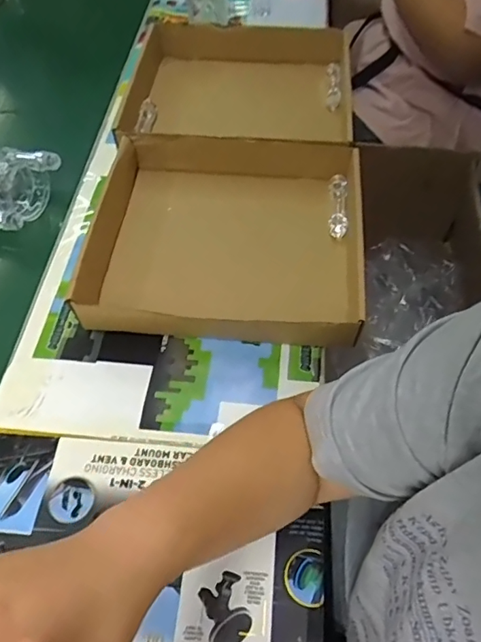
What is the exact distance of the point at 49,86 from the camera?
1.12 m

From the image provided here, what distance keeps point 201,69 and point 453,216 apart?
52.4 centimetres

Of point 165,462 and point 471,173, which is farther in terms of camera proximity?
point 471,173

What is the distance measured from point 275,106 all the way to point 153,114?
0.885ft

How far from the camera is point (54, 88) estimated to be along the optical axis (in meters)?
1.14

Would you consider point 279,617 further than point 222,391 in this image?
No

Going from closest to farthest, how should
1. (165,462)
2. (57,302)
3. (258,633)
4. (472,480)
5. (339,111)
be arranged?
(472,480), (258,633), (165,462), (57,302), (339,111)

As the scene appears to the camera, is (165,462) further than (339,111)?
No

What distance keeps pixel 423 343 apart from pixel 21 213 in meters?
0.55

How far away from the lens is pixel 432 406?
292 millimetres

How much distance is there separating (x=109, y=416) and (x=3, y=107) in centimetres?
93.7

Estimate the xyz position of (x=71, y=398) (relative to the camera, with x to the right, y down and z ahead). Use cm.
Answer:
(-17.3, 8.0, 50.9)

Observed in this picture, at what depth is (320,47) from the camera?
73.6cm

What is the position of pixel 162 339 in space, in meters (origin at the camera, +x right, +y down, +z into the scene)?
(-0.086, 0.020, 0.546)

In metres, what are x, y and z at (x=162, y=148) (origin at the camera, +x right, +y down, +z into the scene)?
(-0.105, -0.230, 0.662)

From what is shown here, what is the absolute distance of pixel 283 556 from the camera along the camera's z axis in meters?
0.42

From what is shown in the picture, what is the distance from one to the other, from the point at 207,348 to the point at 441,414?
11.71 inches

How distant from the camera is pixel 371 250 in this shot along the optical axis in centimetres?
99.0

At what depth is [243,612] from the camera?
0.40 metres

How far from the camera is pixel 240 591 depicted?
16.15 inches

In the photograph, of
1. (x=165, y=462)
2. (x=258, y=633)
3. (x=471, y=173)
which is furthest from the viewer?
(x=471, y=173)

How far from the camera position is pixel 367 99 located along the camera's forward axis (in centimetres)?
87.7

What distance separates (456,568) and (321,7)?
3.328ft
